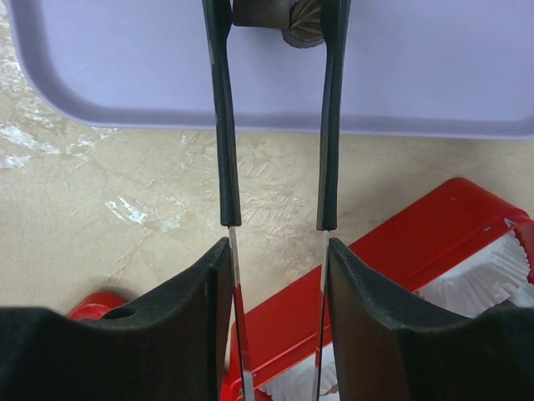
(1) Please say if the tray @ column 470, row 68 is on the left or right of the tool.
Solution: right
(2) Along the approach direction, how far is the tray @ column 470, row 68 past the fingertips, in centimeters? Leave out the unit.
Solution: 11.0
